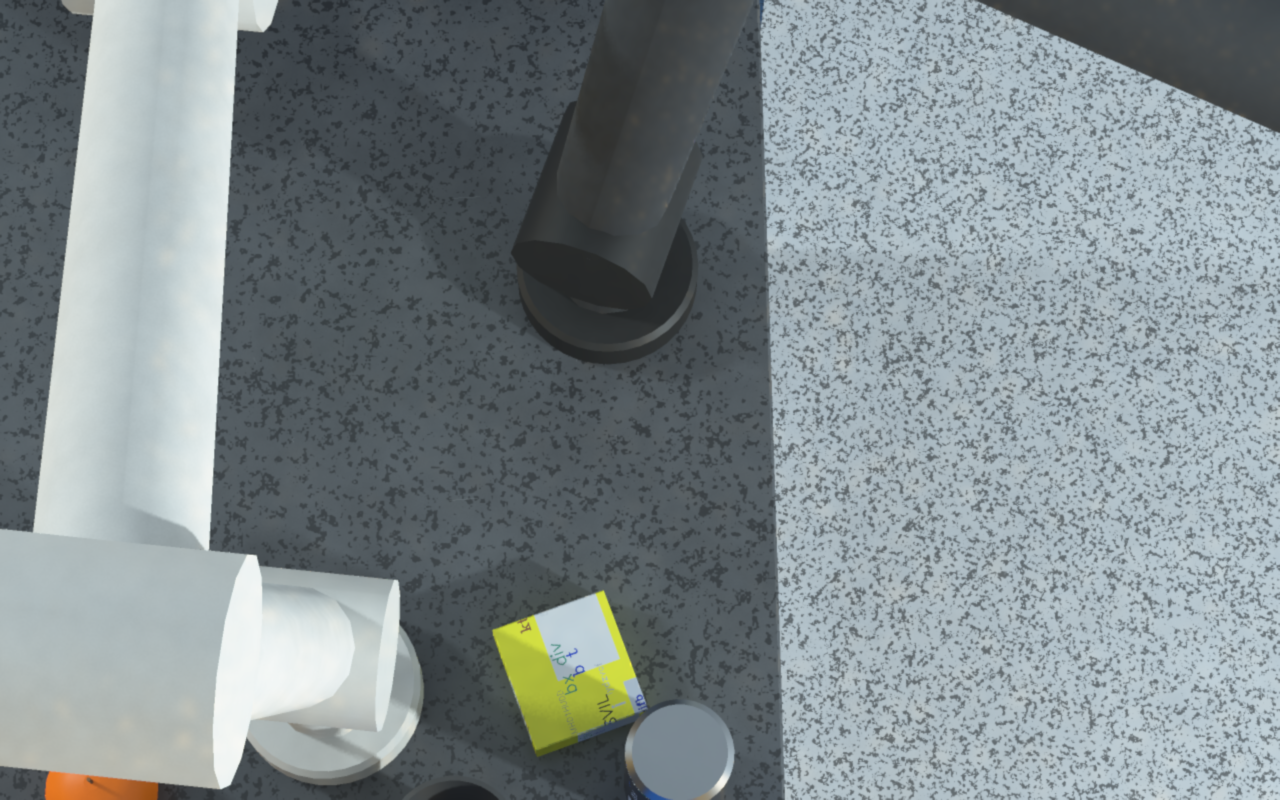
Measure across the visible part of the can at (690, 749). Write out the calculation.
Actual size ~ 6.5 cm
Edges: (625, 749), (733, 749)
Size in the image = 733 - 625 = 108 px
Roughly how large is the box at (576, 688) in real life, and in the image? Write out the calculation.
Actual size ~ 8.7 cm
Edges: (548, 610), (593, 736)
Size in the image = sqrt((593 - 548)**2 + (736 - 610)**2) = 134 px
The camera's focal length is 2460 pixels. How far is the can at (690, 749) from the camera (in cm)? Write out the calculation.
Distance from the camera = focal length * actual size / size in the image = 2460 * 6.5 / 108 = 148.1 cm
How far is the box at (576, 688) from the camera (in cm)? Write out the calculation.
Distance from the camera = focal length * actual size / size in the image = 2460 * 8.7 / 134 = 159.7 cm
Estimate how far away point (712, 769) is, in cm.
147.5
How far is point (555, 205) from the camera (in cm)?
152.3
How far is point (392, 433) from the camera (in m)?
1.66
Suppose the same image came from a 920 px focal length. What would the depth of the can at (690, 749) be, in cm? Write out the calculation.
Distance from the camera = focal length * actual size / size in the image = 920 * 6.5 / 108 = 55.4 cm
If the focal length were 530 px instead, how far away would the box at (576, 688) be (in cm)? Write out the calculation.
Distance from the camera = focal length * actual size / size in the image = 530 * 8.7 / 134 = 34.4 cm
